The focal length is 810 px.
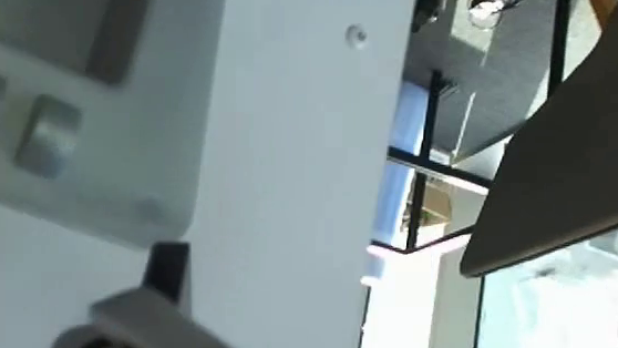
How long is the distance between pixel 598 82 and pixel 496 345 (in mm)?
2385

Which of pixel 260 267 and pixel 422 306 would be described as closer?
pixel 260 267

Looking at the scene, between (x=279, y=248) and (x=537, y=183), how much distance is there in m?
1.028

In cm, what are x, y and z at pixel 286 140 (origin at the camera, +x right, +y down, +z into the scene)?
(-0.7, -1.0, 22.8)

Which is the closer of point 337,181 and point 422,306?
point 337,181

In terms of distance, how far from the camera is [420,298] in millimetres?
3547

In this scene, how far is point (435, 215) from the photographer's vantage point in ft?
9.023

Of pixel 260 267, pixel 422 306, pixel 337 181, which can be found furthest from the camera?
pixel 422 306

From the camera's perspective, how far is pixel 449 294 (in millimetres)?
3549

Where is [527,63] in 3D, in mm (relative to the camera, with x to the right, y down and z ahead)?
(654, -332, 2487)

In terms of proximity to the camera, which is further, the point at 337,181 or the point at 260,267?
the point at 337,181

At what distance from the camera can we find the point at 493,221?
4.113ft

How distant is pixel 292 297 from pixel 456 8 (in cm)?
217.2

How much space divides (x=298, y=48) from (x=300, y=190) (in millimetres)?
43

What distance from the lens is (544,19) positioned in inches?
89.25

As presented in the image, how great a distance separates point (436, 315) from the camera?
3.532 metres

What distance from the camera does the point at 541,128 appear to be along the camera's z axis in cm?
134.0

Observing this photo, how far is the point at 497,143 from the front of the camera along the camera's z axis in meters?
3.047

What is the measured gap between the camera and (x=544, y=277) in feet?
11.516

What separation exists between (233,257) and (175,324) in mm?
98

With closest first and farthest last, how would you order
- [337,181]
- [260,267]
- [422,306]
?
[260,267] → [337,181] → [422,306]

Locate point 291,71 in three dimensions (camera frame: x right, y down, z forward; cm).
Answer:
(-0.5, -3.0, 23.5)

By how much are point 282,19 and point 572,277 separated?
136.01 inches
